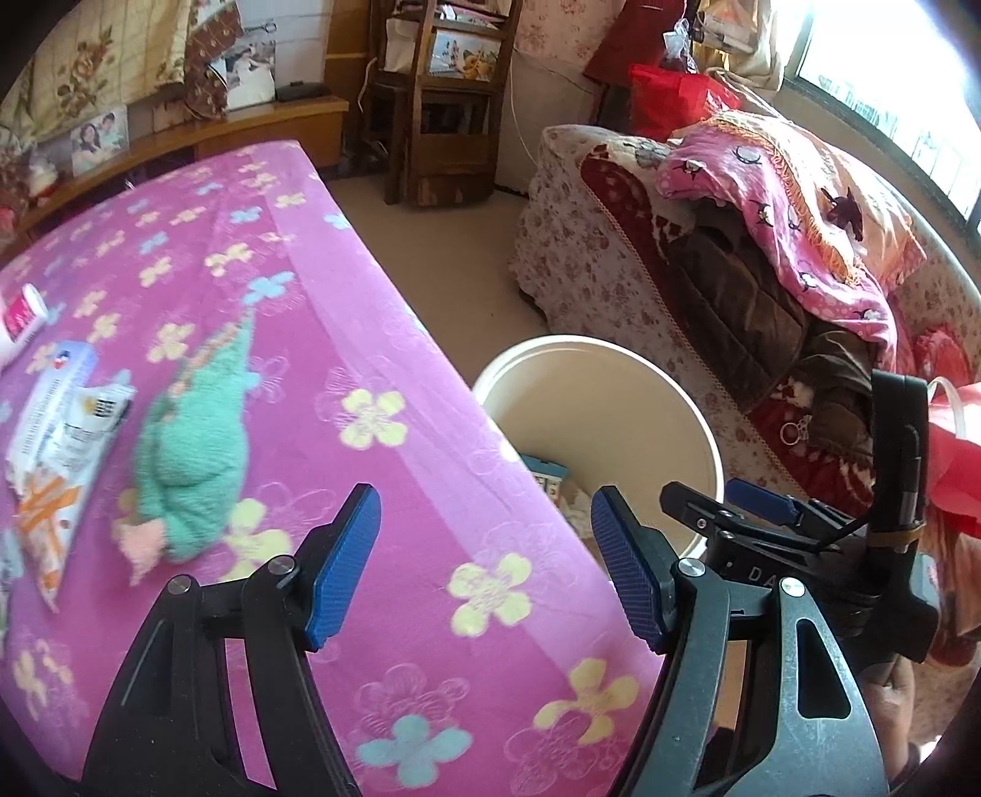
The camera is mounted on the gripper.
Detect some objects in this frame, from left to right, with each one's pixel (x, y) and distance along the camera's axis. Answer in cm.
1. green cloth: [191, 453], 11.3 cm
2. pink blanket: [480, 650], 13.6 cm
3. floral sofa: [595, 226], 67.4 cm
4. white trash bin: [597, 409], 45.8 cm

